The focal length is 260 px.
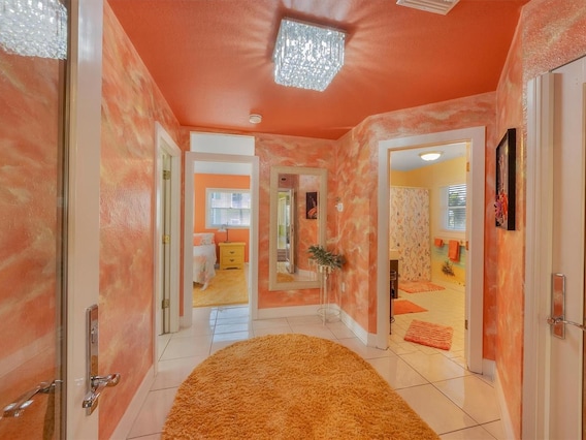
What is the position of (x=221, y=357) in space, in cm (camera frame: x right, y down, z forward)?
(-67, 130, 245)

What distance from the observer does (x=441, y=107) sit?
7.51 ft

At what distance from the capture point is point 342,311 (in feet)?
11.0

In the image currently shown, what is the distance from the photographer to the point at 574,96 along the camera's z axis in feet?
3.53

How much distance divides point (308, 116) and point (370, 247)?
5.04ft

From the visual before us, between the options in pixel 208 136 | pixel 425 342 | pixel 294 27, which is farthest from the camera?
pixel 208 136

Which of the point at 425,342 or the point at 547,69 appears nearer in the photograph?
the point at 547,69

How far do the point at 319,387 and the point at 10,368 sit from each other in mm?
1858

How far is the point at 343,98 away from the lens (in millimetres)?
2295

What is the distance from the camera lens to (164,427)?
1.66 metres

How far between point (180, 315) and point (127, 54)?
268 centimetres

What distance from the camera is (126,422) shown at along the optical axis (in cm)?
165

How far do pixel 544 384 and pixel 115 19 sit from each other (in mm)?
2865

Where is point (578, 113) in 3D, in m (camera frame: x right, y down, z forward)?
(1.26, -0.47, 1.06)

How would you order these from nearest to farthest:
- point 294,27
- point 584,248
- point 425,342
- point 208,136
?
point 584,248 < point 294,27 < point 425,342 < point 208,136

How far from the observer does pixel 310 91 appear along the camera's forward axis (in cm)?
217

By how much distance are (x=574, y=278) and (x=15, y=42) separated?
2.06 meters

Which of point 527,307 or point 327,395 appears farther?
point 327,395

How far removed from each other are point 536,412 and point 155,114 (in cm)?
308

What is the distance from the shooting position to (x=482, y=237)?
6.91ft

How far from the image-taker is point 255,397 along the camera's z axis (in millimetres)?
1897

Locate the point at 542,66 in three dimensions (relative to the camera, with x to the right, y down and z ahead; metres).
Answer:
(1.23, -0.75, 1.20)

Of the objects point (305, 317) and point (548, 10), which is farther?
point (305, 317)
